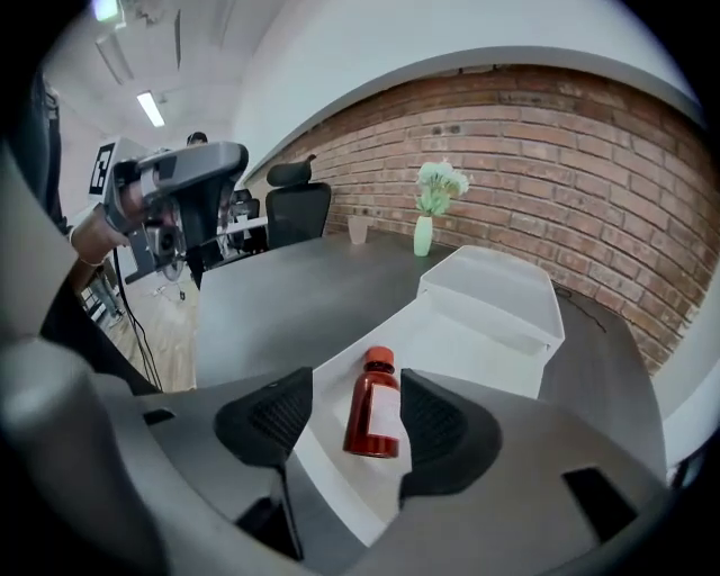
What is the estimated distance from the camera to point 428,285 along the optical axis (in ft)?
0.752

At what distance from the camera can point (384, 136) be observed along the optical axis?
0.629 meters

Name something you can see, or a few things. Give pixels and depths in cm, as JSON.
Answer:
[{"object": "small bottle", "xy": [374, 402], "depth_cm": 12.6}]

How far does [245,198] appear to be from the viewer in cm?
189.8

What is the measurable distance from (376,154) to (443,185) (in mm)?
496

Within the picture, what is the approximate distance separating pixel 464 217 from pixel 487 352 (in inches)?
21.60

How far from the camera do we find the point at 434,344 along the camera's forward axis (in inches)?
8.36

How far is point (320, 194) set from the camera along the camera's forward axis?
0.802 m

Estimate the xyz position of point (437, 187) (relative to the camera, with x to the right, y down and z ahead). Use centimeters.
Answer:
(22.2, -28.5, 41.5)

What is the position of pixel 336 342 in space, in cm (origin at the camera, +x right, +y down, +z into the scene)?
(-3.3, 8.3, 25.4)

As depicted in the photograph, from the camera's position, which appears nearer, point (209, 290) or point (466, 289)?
point (466, 289)

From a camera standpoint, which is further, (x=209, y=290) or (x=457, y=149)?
(x=457, y=149)

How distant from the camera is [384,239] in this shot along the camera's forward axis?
0.721 metres

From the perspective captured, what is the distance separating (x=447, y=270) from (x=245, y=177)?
11.741ft

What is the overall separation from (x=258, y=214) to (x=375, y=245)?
218.5 cm

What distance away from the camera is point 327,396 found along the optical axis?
16.2 centimetres

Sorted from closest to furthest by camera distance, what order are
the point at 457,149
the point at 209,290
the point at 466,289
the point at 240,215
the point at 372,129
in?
the point at 466,289 < the point at 209,290 < the point at 457,149 < the point at 372,129 < the point at 240,215

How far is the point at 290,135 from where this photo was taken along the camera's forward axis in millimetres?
963
